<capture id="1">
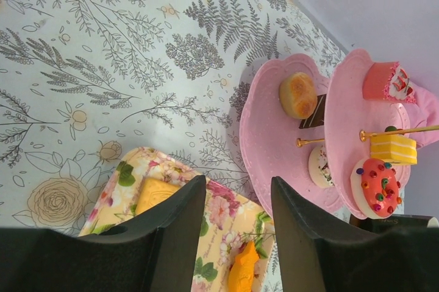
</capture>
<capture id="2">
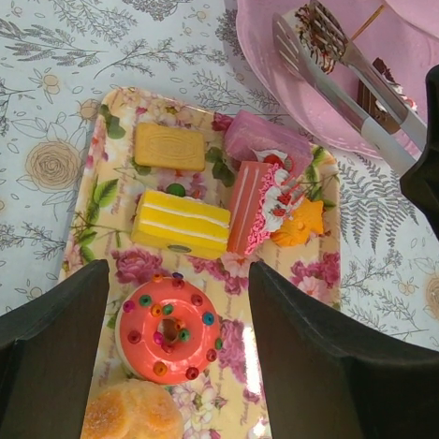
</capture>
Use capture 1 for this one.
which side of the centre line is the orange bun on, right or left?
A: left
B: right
B
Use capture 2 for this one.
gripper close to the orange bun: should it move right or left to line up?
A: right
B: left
B
